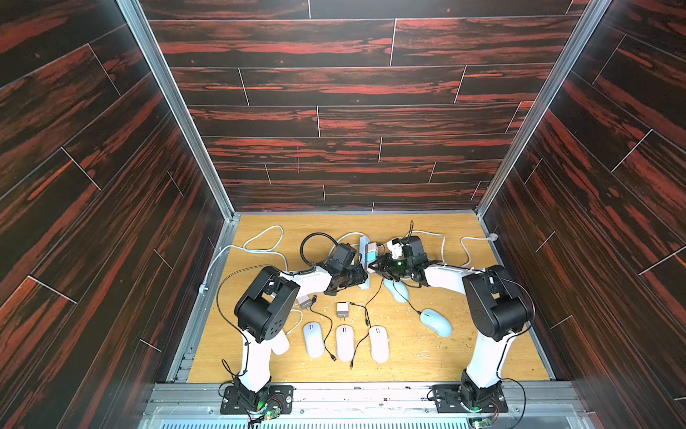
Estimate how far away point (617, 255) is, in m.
0.634
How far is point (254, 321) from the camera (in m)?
0.520
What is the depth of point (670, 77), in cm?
52.9
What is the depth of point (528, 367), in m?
0.812
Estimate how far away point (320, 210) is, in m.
1.265
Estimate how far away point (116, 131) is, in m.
0.652
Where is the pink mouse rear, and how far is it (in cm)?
(379, 344), 83.6 cm
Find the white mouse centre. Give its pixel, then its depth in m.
(313, 331), 0.849 m
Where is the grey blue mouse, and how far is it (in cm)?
(432, 320), 88.6 cm
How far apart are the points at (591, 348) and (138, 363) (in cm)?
122.9
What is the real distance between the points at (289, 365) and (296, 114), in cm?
82.2
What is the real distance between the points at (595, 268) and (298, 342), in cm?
86.9
